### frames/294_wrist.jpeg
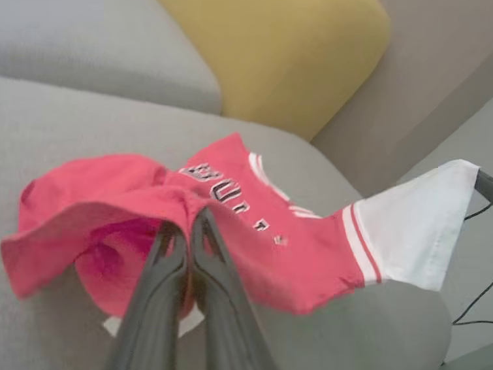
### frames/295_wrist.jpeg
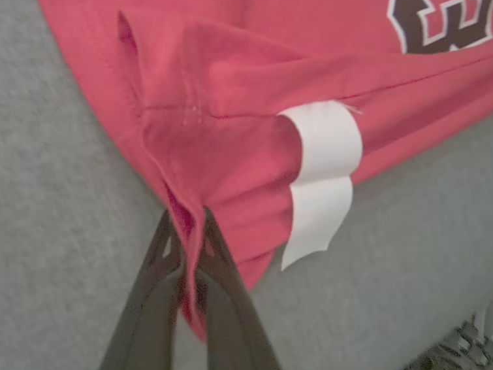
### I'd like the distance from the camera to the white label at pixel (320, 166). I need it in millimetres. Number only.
119

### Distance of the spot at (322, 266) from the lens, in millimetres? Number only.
146

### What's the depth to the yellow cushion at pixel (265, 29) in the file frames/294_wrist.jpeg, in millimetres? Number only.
818

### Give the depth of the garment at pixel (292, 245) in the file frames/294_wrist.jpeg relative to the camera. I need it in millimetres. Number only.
349

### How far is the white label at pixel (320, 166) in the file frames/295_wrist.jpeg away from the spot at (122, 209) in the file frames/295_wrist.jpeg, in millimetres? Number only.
71

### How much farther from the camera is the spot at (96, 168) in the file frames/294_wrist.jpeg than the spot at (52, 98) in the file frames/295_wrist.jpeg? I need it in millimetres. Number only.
181

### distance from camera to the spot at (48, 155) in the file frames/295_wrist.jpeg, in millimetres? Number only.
93

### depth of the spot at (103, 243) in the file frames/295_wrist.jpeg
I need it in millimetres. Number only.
101

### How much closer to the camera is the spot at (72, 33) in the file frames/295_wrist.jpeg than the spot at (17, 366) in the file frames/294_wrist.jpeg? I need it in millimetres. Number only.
77

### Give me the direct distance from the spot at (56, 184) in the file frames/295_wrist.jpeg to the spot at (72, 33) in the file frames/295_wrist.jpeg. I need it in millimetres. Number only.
51

